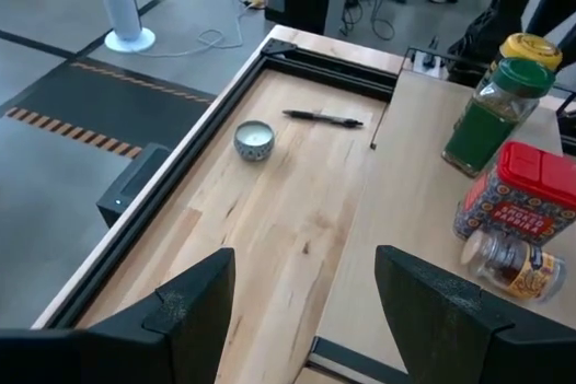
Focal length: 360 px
In a 180-degree rotated copy of this photo, is the gripper to the right of the green lid?
a. yes
b. no
Answer: a
To separate the green lid from the gripper, is it good advice to move the green lid toward the camera image's right?
a. no
b. yes
Answer: b
Within the frame, could more equal-width items be lined up side by side to the left of the yellow-topped jar than to its right?
a. no
b. yes
Answer: b
